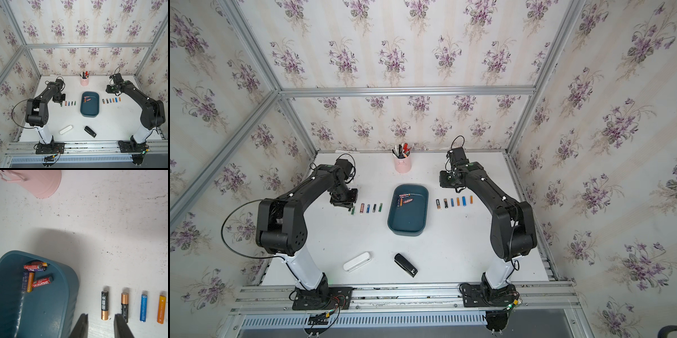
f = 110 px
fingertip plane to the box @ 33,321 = 0.108 m
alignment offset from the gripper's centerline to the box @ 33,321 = Left 0.150 m, down 0.157 m
